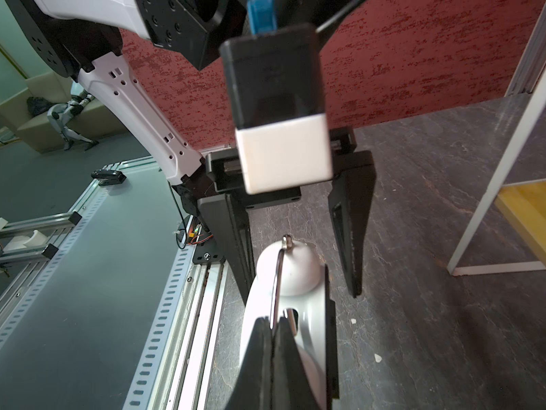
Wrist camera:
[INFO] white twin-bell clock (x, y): [312, 319]
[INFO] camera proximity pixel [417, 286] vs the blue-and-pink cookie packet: not in frame
